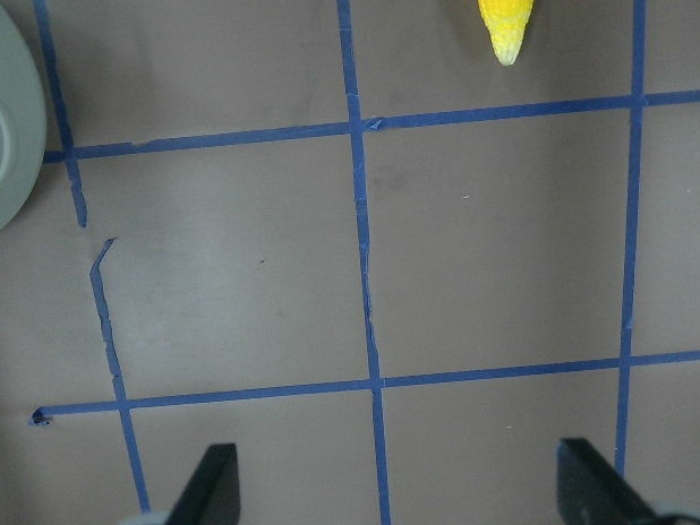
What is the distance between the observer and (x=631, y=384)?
19.73 inches

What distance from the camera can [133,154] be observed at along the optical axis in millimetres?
448

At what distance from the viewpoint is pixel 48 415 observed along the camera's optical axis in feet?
1.674

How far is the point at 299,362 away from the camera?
1.628 ft

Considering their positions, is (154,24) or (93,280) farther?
(93,280)

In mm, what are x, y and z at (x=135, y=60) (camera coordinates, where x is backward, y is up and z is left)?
(-429, 165, 175)

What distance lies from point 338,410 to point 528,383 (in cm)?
18.4

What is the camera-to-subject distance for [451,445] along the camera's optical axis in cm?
51.8

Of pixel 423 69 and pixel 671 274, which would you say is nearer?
pixel 423 69

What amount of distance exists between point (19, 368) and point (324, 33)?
1.360ft

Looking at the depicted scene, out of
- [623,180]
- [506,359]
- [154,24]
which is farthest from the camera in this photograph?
[506,359]

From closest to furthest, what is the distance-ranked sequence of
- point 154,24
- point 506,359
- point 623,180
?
point 154,24 → point 623,180 → point 506,359

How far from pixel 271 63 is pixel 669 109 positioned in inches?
13.18

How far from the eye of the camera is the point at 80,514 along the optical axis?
538 millimetres

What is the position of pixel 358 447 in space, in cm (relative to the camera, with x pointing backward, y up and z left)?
(-51.9, -18.3, -0.8)

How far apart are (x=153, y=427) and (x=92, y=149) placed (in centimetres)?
26.6

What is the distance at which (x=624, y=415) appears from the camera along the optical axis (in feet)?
1.671

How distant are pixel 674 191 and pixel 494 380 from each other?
232 millimetres

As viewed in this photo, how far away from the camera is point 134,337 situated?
0.490m

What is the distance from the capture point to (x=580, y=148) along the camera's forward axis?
446mm

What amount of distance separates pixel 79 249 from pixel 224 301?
0.135 m

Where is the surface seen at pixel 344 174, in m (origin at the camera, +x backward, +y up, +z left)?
(-0.452, 0.075, 0.004)
